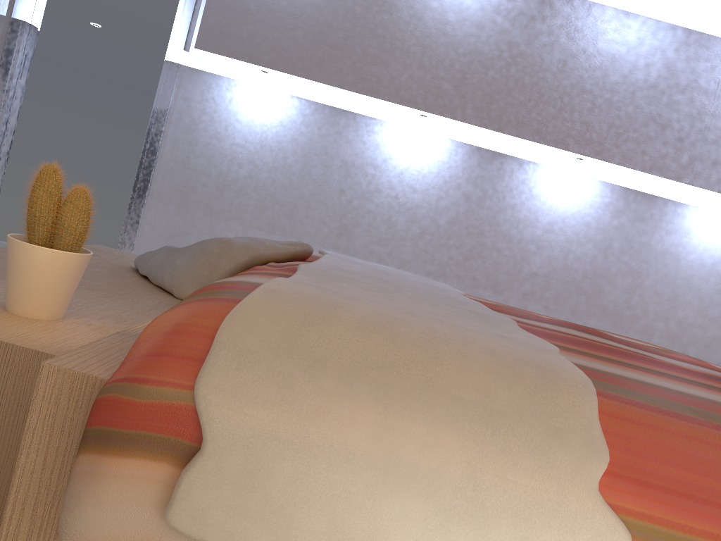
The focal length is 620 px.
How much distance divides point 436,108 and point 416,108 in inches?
4.5

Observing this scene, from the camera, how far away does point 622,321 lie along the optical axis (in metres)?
3.80

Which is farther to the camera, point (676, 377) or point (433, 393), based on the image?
point (676, 377)

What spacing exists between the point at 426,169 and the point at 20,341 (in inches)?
119

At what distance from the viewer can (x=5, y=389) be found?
94 cm

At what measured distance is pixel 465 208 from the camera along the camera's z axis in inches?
148

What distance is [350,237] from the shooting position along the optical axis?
3.77 metres

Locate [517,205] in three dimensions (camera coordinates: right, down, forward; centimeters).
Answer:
(95, -39, 376)

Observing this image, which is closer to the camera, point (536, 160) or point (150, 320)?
point (150, 320)

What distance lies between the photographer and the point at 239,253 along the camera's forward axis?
1773 millimetres

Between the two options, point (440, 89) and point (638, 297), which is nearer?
point (440, 89)

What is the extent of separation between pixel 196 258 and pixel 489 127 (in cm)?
226

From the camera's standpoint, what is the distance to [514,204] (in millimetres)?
3760

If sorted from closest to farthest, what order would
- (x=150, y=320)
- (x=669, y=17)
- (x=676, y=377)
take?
(x=150, y=320), (x=676, y=377), (x=669, y=17)

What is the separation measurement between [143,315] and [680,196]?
3.43 meters

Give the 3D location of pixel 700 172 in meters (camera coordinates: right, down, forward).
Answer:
(1.93, -0.56, 3.53)

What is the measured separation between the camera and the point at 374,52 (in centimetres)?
349

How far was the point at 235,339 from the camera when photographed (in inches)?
28.6

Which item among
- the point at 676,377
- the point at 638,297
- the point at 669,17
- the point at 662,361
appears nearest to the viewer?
the point at 676,377

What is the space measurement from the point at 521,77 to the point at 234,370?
3.22 m

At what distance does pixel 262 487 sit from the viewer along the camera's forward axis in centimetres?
66

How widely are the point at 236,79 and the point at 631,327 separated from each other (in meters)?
2.81

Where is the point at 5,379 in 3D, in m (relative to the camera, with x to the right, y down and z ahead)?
(-0.53, 0.16, 0.94)
